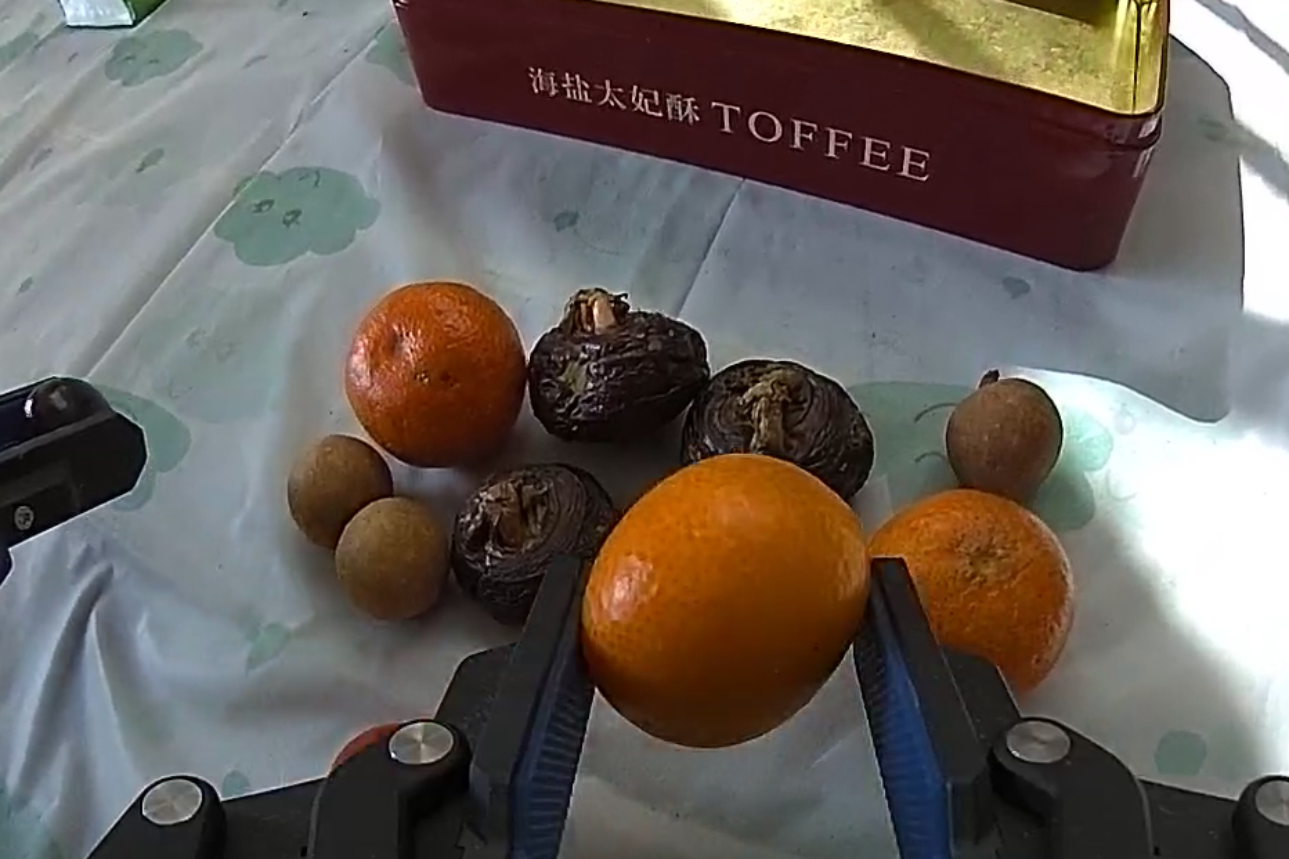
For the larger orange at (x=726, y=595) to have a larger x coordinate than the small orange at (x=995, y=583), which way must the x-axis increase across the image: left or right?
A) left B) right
A
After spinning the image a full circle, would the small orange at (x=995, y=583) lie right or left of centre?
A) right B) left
A
